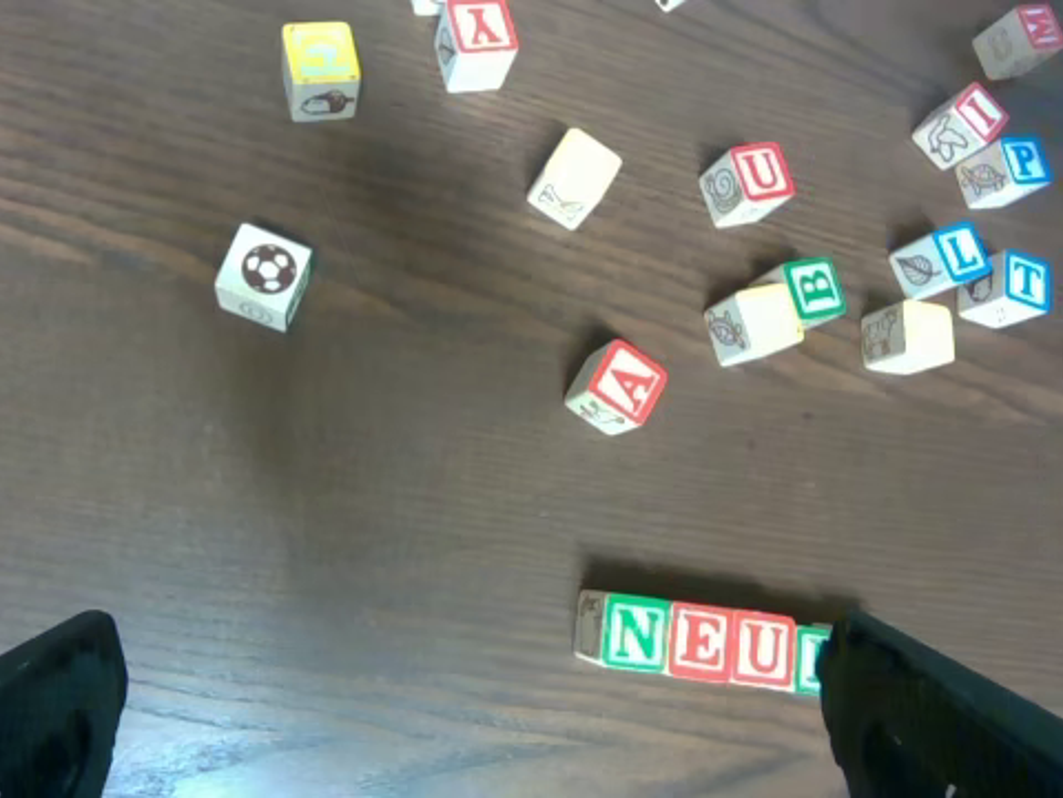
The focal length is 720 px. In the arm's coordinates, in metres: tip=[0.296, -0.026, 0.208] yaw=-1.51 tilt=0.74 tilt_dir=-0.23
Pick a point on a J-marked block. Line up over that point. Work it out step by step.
J-marked block: pixel (621, 380)
Going straight down, the gripper lands at: (330, 601)
Offset right in the image ≈ 0.119 m
Offset up in the image ≈ 0.094 m
Image right, in the arm's axes = (cos(yaw), sin(yaw)) = (cos(-1.51), sin(-1.51)) = (0.061, -0.998)
Image up, in the arm's axes = (-sin(yaw), cos(yaw)) = (0.998, 0.061)
Move = offset right × image right + offset up × image up = 0.119 × (0.061, -0.998) + 0.094 × (0.998, 0.061) = (0.101, -0.113) m
Goal = tip + move = (0.296, -0.026) + (0.101, -0.113) = (0.397, -0.139) m
Length of the move = √(0.101² + (-0.113)²) = 0.152 m
Lined up before the move (within 0.02 m)? 0.152 ≥ 0.02, so no
